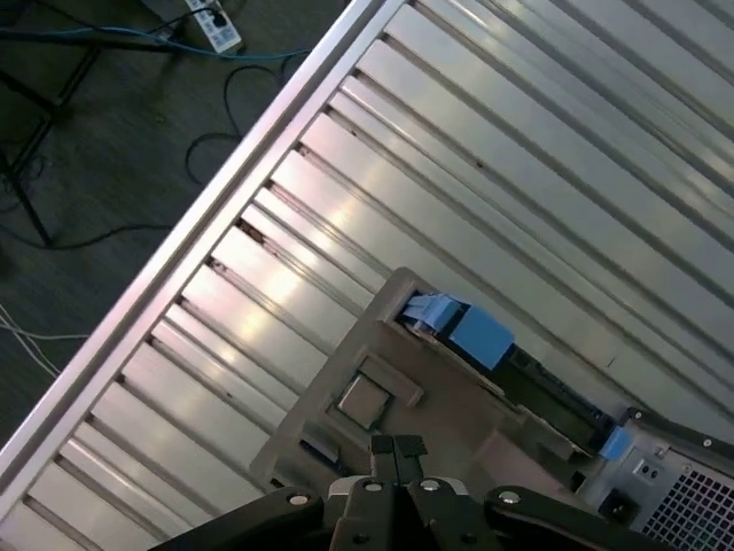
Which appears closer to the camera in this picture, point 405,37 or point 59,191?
point 405,37

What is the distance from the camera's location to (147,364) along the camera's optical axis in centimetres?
36.9

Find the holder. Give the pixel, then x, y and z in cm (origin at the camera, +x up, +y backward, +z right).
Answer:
(459, 402), at (-9.8, -36.7, 7.7)

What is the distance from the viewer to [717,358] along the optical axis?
0.39 meters

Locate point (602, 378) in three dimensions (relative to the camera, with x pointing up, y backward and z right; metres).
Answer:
(-0.082, -0.382, 0.201)

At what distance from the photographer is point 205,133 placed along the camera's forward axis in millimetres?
1220

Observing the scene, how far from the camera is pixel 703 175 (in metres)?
0.39

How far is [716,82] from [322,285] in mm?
387

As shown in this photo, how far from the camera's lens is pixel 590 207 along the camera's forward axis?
1.269 ft

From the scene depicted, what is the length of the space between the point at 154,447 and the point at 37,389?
108.6cm

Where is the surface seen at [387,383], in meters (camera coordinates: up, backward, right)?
(-0.081, -0.359, 0.018)

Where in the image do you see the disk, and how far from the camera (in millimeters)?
(476, 333), 217 millimeters

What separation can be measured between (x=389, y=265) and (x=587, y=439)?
202 millimetres

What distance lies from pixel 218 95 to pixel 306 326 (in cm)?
106.4

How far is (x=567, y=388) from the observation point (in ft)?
0.73

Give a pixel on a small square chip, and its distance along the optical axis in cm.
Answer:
[365,397], 35.7 cm

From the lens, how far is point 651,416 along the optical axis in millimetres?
350

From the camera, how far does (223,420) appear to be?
370mm

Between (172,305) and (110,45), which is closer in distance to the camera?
(172,305)

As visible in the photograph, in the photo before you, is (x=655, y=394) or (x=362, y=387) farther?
(x=655, y=394)
